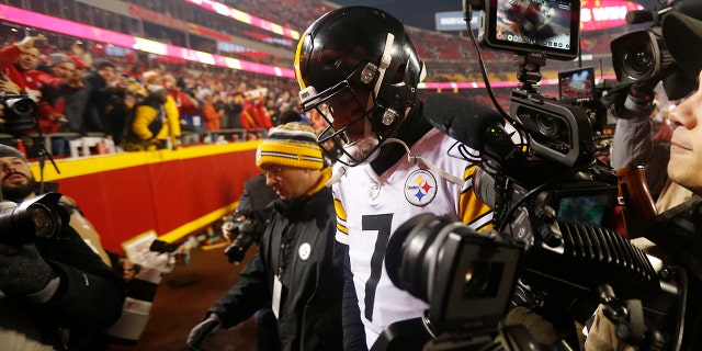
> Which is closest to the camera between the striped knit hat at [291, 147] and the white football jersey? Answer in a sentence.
Pretty sure it's the white football jersey.
